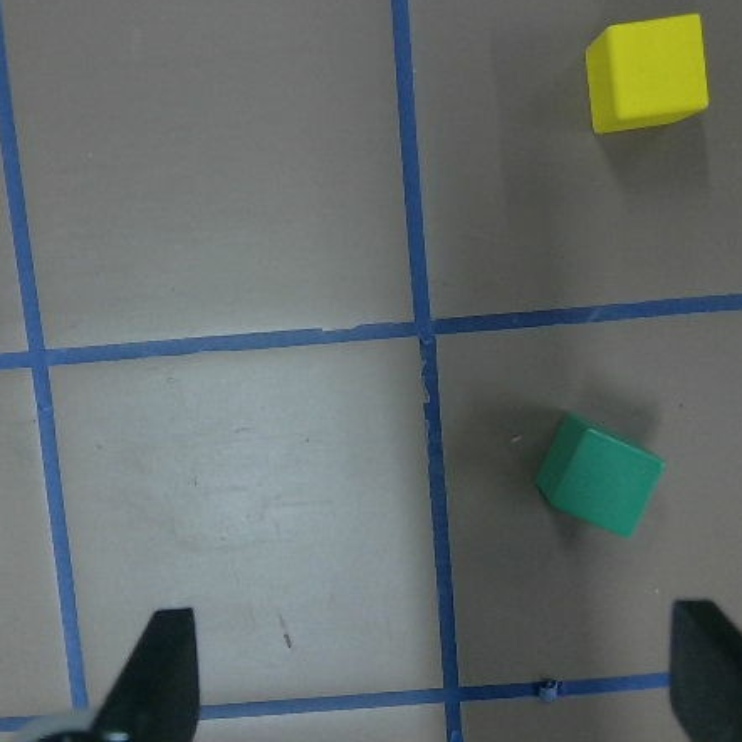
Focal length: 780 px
| the green cube @ x=595, y=474 measured width | 6 centimetres |
| the yellow cube @ x=648, y=62_width | 6 centimetres |
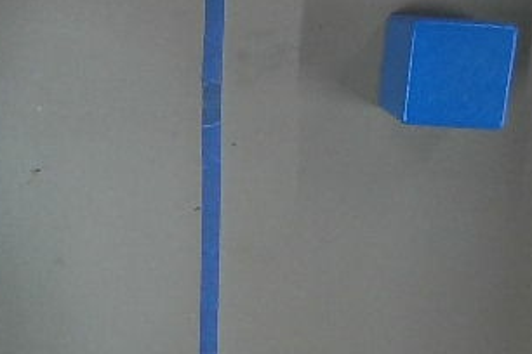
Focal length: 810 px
| the blue block @ x=445, y=65 measured width | 6 centimetres |
